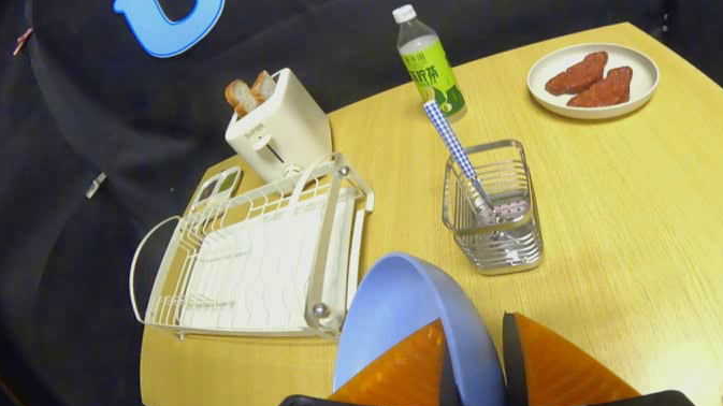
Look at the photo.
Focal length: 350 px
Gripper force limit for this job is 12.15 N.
Q: The point at (607, 172) and the point at (231, 270): which is further from the camera?
A: the point at (231, 270)
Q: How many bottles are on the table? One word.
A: One
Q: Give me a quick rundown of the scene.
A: A gripper with orange fingers is holding a blue dish over a light wood table. On the table are a white dish rack, a white toaster with bread in it, a wire basket holding a utensil, a bottle with a green label and a plate of reddish-brown food. The area around the table is covered in dark fabric.
Q: How far is it from the point at (384, 385) over to the point at (658, 252), in centimeters?
A: 28.4 centimetres
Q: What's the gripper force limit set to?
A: The gripper force limit is 12.15 N.
Q: So how far is the rack seen at (258, 255) from the point at (505, 259), in centimeters?
A: 39.4 centimetres
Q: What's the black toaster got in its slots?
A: Bread, but the toaster is white.
Q: Need depth of the point at (384, 385) from the camera. Report lengths in centimeters.
A: 9.3 centimetres
